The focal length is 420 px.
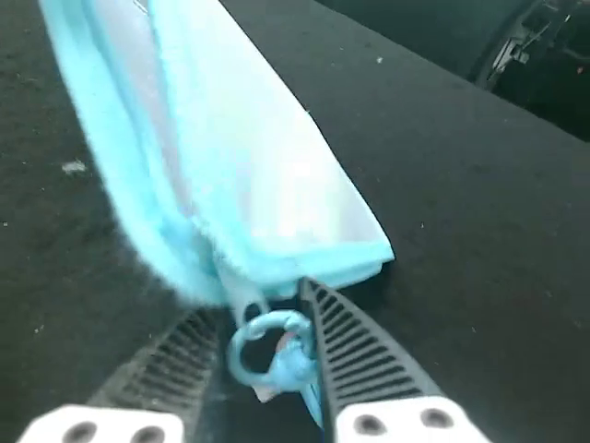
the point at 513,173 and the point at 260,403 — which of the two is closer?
the point at 260,403

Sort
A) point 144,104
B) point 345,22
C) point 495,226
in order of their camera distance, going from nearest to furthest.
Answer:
point 144,104, point 495,226, point 345,22

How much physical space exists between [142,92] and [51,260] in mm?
153

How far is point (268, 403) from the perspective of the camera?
0.197m

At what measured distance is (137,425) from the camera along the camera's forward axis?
7.5 cm

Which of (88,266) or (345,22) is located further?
(345,22)

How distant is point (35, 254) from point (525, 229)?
308mm

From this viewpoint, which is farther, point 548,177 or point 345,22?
point 345,22

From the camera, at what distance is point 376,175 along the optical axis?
30.4 cm

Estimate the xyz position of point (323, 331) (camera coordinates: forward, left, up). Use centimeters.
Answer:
(10.4, -0.8, -2.9)

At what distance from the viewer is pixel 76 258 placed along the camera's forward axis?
8.87 inches

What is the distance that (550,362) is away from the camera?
0.231m

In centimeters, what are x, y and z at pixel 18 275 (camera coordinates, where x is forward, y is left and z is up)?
(21.4, 13.8, -3.0)

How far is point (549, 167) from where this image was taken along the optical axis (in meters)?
0.342

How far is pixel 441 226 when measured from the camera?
282 mm

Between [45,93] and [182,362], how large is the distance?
28.8 cm

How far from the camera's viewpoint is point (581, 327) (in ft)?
0.816

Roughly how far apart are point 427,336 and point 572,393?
0.264 feet

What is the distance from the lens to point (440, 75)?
0.408 m

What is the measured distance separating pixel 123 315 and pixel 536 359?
22.2cm

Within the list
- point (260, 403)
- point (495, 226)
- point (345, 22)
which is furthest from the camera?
point (345, 22)

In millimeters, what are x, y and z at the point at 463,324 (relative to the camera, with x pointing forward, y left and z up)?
(237, -98, -61)
